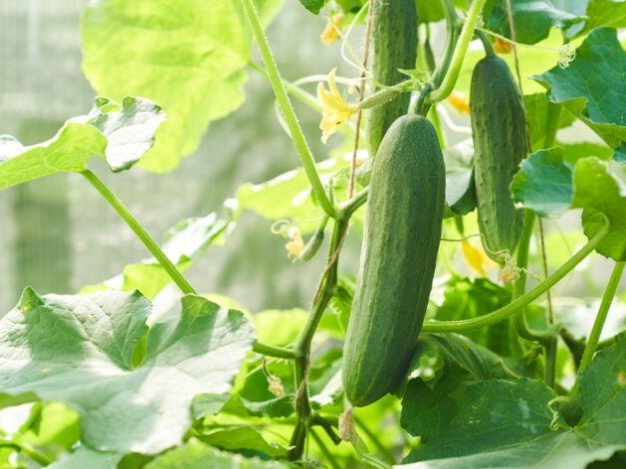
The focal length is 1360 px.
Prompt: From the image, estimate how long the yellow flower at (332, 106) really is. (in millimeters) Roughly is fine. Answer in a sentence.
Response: The real-world length of the yellow flower at (332, 106) comes to approximately 37 mm.

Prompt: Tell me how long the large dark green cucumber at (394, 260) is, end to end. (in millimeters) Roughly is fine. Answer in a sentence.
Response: The span of the large dark green cucumber at (394, 260) along its longest direction is 142 mm.

